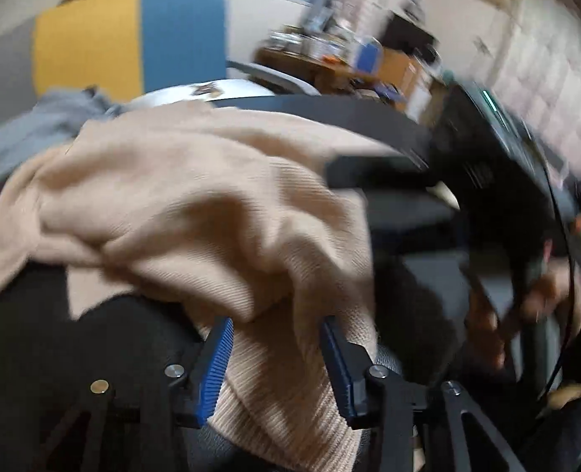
Depth estimate for pixel x=454, y=314, please.
=> 0.233 meters.
Find the depth of the cluttered desk at pixel x=323, y=57.
=> 1.340 meters.
what is distance of pixel x=427, y=310 to the camera
=> 0.231 meters.
which is nearer, the black table at pixel x=365, y=116 or pixel x=94, y=298
=> Pixel x=94, y=298.
Range to pixel x=169, y=248?
=> 0.177 meters.
Can you estimate how far the cluttered desk at pixel x=323, y=57 is from pixel x=169, y=248?
=> 1.658 meters.
Is pixel x=257, y=466 less than 0.07 meters away from where the picture was taken?
=> No.
